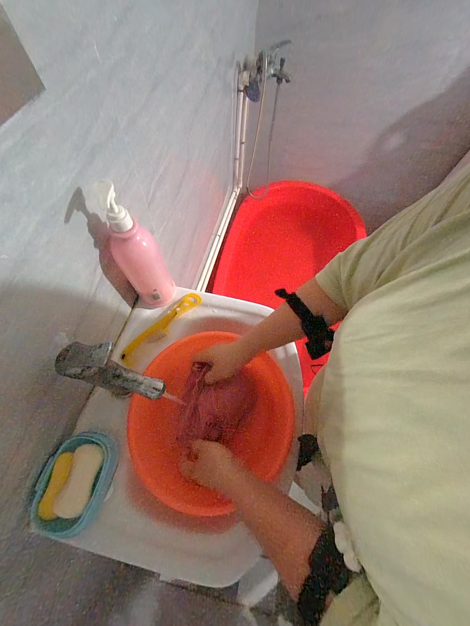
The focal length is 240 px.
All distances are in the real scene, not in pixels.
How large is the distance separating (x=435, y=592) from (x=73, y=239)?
0.472 metres

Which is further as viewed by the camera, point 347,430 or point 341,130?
point 341,130

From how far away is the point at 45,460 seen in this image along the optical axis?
1.196ft

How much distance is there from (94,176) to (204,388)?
14.74 inches

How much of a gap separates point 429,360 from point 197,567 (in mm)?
432

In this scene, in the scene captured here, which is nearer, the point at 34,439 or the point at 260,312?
the point at 34,439

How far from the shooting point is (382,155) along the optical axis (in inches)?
52.69

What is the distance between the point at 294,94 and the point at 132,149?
3.774 ft

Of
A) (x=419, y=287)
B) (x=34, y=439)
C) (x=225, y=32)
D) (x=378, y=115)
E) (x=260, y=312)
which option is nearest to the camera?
(x=419, y=287)

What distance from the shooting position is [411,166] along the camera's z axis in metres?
1.371

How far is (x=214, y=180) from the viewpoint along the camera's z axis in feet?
4.239

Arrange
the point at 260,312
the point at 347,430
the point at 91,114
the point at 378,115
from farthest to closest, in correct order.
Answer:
the point at 378,115, the point at 260,312, the point at 91,114, the point at 347,430

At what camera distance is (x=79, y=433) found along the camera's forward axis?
1.281ft

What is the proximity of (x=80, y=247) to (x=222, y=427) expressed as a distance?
0.360 m

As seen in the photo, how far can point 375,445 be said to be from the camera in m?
0.206

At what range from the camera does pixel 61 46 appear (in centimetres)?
25.2

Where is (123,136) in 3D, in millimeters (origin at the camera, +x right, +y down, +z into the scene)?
(-178, -283, 388)

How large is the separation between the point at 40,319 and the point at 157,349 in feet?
0.740

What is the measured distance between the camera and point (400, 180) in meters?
1.429

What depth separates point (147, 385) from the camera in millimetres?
361

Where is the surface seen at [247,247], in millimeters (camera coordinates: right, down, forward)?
(74, -389, 1447)

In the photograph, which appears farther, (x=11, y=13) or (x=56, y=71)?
(x=56, y=71)

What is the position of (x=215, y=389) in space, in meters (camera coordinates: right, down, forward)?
(-0.035, 0.142, 0.450)
